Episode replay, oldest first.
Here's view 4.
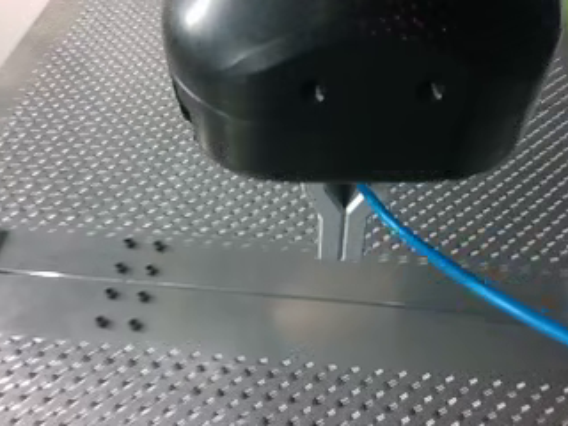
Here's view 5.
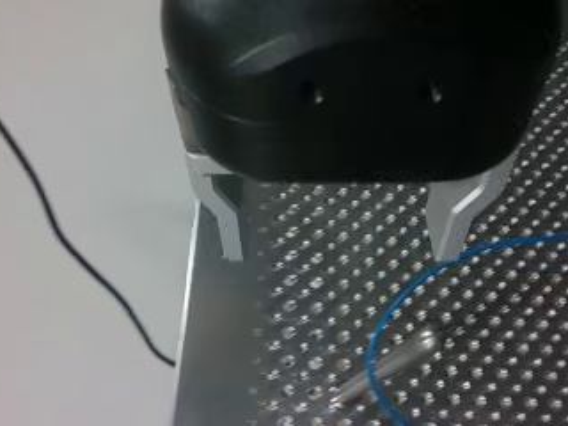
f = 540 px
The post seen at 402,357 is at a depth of 25.0 cm.
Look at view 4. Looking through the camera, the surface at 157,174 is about 61.6 cm away.
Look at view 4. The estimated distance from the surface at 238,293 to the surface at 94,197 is 20.2 cm.
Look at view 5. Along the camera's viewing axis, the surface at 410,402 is 37.3 cm out.
